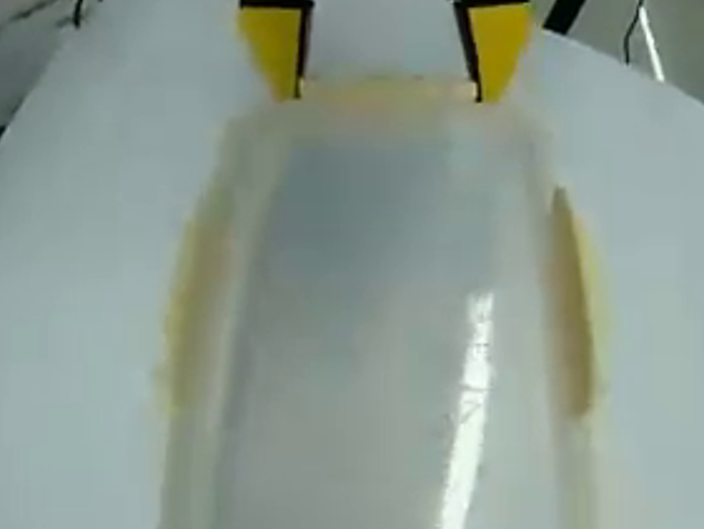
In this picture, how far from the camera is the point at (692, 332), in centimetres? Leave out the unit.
29.2
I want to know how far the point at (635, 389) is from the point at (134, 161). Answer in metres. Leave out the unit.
0.324
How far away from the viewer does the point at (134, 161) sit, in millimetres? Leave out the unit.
299
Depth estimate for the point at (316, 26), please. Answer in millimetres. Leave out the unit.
375
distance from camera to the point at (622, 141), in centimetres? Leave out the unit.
36.2
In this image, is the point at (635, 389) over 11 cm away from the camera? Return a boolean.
True
